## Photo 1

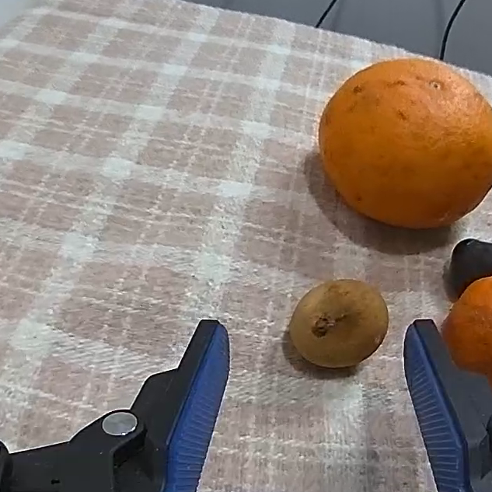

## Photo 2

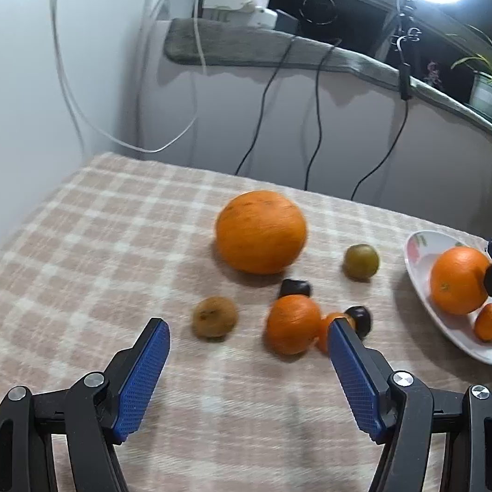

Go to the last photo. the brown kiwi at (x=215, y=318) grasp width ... 3.0 centimetres.
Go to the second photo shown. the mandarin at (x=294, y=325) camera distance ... 16.7 centimetres.
